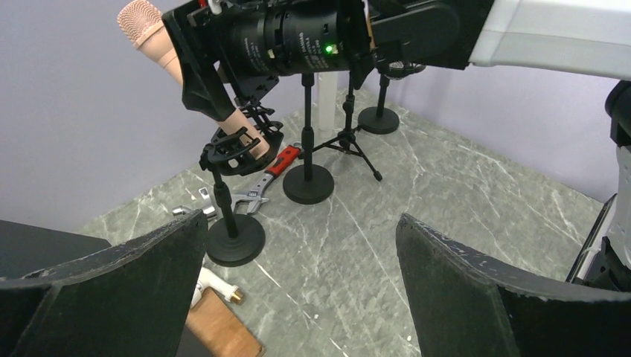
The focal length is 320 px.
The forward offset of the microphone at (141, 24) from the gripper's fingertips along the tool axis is 24.5 centimetres.
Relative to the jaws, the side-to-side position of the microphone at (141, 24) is 17.3 centimetres to the left.
